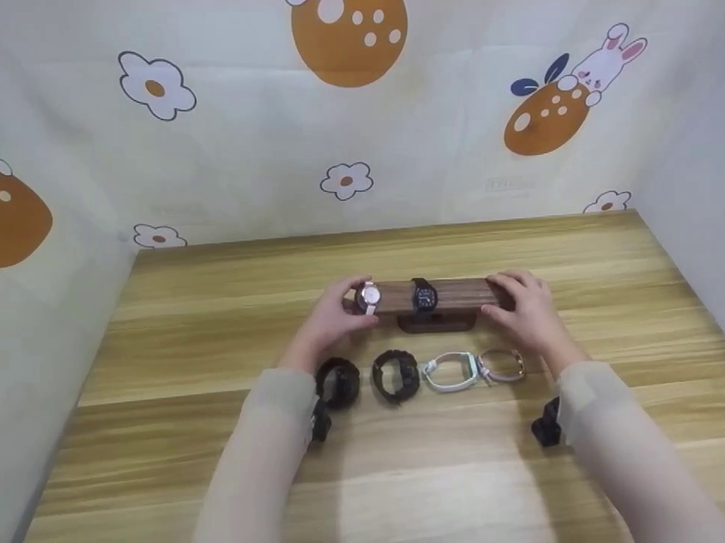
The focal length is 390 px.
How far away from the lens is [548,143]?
0.626m

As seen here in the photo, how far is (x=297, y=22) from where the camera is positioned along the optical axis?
44.4 cm

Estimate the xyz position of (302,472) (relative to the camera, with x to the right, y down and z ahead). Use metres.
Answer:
(-0.078, 0.263, 0.525)

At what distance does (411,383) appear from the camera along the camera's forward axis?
54.5 centimetres

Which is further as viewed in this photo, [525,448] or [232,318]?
[232,318]

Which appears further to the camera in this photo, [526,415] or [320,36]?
[526,415]

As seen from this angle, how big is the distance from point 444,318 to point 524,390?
160mm

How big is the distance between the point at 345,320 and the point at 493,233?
0.363 m

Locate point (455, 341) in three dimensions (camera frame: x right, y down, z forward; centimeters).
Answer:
(15.0, 11.2, 62.6)

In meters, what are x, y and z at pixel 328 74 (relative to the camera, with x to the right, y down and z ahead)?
(-0.041, -0.240, 0.483)

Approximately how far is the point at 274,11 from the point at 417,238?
430mm

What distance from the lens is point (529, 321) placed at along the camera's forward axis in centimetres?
50.5

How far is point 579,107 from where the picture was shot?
1.877 ft

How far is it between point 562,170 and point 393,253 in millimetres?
341

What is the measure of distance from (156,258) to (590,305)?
790 mm

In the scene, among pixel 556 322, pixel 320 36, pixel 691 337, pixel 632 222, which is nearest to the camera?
pixel 320 36

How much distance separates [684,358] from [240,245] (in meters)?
0.775

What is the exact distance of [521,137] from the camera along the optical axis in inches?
24.08

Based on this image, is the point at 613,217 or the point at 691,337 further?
the point at 613,217

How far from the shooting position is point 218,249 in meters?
0.783

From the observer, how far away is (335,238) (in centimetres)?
77.1

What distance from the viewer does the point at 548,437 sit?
45.8 centimetres

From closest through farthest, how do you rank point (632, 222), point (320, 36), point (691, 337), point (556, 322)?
point (320, 36) < point (556, 322) < point (691, 337) < point (632, 222)
